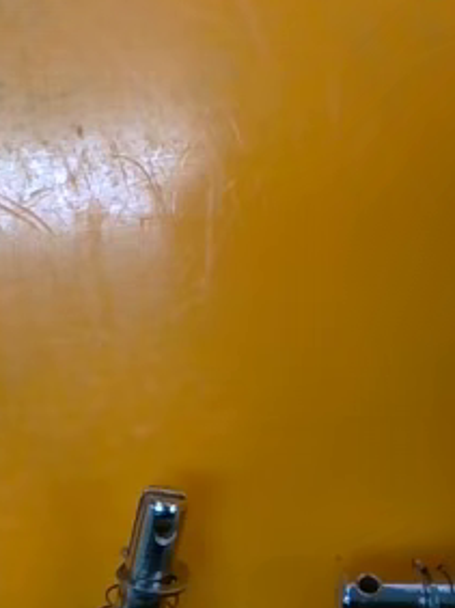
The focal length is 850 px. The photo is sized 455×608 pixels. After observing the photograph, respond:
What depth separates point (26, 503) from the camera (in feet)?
0.347

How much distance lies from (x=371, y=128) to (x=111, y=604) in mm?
68

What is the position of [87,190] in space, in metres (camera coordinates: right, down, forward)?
(-0.017, -0.013, 0.101)

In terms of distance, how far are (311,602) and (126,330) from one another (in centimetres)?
4.2

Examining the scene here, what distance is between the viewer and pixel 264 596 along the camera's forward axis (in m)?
0.109

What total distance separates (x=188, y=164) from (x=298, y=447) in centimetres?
3.7

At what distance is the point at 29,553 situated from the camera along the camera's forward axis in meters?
0.107

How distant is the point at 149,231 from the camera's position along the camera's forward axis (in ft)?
0.333

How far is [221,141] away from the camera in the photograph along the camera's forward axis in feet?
0.329

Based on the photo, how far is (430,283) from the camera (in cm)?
10.3

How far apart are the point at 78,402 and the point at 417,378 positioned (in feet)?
0.136

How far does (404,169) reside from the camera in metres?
0.101

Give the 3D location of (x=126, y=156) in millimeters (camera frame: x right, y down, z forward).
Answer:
(-12, -17, 100)

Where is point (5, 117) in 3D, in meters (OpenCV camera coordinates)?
(-0.026, -0.022, 0.099)

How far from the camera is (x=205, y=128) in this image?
0.100m

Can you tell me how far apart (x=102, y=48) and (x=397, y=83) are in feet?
0.113

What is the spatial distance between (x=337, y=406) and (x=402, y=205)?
0.025m

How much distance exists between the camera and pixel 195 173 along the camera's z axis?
0.101 meters
